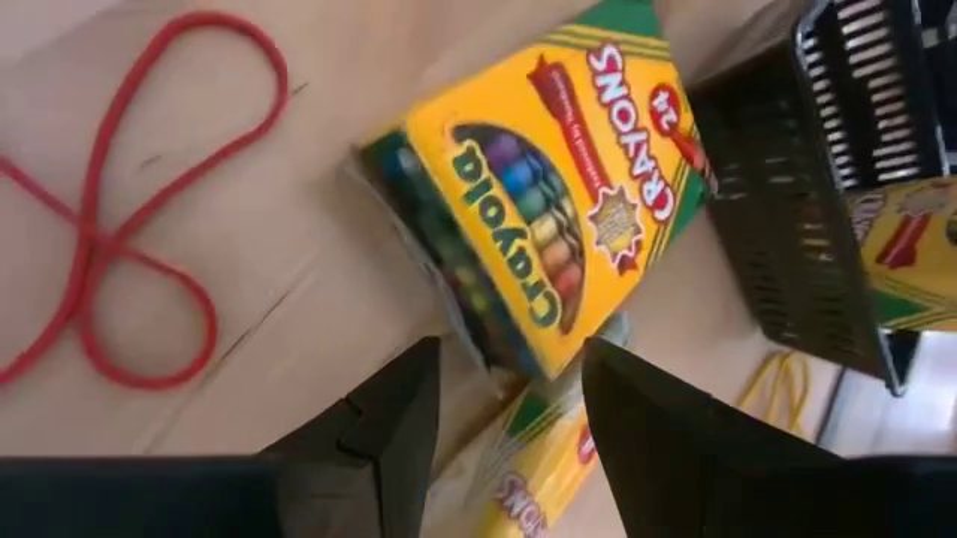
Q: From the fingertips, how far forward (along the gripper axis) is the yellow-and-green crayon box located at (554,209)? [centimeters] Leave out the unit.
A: 2.5
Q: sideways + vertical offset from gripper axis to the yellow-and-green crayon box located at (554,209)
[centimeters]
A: 1.0 right, then 2.7 up
